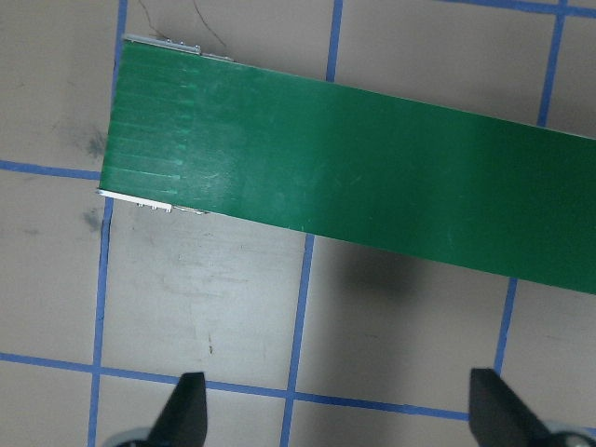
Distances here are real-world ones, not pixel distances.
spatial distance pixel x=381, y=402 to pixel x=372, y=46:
422 mm.
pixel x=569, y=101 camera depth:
486 mm.
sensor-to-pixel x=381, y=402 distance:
526 mm.
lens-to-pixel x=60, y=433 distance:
542 mm.
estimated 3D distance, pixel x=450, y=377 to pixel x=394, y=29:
414 mm.
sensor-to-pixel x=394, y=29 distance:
483 mm.
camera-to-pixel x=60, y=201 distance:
513 mm.
